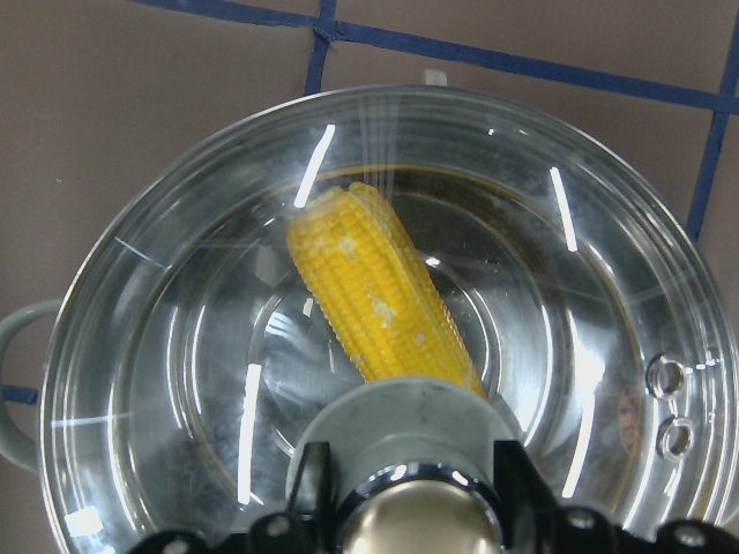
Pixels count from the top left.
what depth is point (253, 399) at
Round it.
26 centimeters
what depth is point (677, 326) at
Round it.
20 centimeters
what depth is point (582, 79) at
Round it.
31 centimeters
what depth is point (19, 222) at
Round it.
31 centimeters
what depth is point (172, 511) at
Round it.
22 centimeters
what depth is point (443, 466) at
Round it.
13 centimeters
